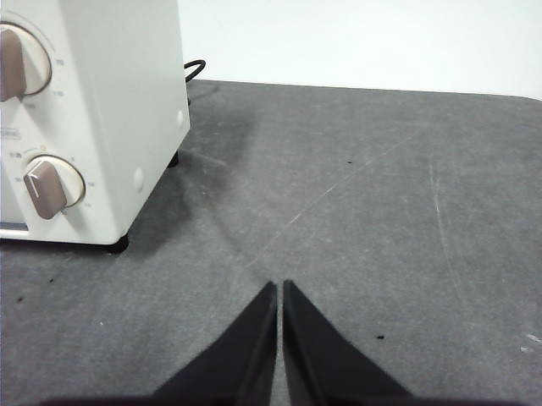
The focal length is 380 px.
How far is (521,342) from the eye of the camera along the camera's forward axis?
0.825ft

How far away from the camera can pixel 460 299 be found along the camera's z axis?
0.281 metres

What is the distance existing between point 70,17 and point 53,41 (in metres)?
0.015

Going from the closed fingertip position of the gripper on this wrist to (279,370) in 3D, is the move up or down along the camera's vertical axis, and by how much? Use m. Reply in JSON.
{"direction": "down", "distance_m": 0.071}

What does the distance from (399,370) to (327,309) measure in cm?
5.9

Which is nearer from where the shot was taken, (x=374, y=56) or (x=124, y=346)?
(x=124, y=346)

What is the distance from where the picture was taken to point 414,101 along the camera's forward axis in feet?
2.096

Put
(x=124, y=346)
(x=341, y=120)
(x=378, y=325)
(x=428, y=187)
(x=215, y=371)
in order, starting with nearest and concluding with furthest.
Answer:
1. (x=215, y=371)
2. (x=124, y=346)
3. (x=378, y=325)
4. (x=428, y=187)
5. (x=341, y=120)

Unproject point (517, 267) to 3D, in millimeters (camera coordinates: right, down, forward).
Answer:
(195, 54, 311)

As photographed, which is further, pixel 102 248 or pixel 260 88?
pixel 260 88

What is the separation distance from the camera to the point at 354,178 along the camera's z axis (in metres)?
0.420

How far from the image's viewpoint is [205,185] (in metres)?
0.395

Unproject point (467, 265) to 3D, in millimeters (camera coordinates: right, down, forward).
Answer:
(154, 52, 312)

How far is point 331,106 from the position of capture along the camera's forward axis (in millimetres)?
605

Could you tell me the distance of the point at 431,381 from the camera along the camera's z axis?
0.743ft

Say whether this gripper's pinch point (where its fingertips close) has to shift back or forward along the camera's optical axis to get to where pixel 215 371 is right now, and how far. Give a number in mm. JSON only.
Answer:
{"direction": "back", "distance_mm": 50}

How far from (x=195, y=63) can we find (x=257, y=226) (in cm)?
38.3

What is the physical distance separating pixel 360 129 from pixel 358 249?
25.5cm

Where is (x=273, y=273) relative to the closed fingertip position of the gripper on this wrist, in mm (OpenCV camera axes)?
(-5, 26, 171)

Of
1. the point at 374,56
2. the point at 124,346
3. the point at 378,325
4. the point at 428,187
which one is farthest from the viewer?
the point at 374,56

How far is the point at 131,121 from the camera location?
0.277 meters

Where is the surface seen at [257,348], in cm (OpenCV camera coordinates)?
(-0.4, 3.1, 8.1)

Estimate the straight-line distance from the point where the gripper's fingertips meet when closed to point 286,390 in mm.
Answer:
123

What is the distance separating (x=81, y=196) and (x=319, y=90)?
504mm

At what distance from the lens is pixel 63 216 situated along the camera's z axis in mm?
261

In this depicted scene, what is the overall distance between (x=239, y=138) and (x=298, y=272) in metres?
0.249

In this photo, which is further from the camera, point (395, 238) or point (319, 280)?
point (395, 238)
